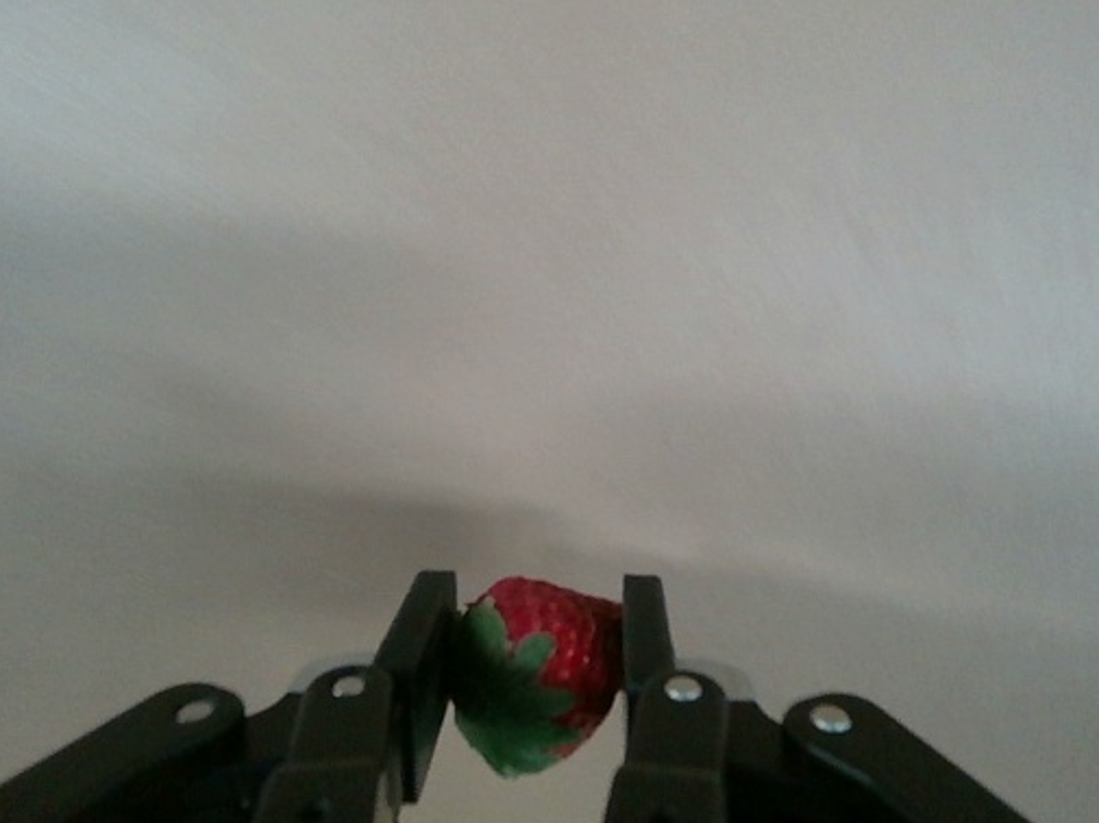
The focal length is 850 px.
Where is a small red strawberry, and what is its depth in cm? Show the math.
Position in the image: (542, 673)
Edges: (537, 580), (537, 771)
Span in pixels = 771 - 580 = 191 px
Actual span ≈ 3.1 cm
Distance from the camera = focal length · actual span / span in pixels = 850 · 3.1 / 191 = 13.8 cm
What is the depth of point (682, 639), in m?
0.21
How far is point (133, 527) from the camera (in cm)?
20.3
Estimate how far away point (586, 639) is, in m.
0.14
